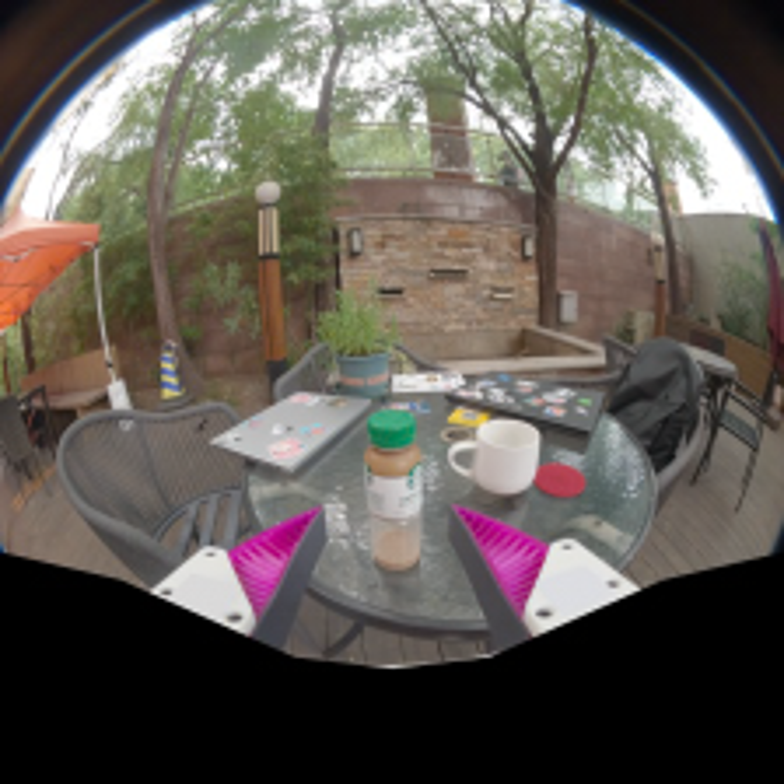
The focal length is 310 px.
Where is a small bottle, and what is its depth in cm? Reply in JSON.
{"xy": [393, 460], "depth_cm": 23.8}
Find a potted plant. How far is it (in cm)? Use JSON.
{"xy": [362, 337], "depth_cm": 73.8}
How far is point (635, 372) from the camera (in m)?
0.668
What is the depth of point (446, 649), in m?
0.684
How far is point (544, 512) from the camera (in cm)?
35.0
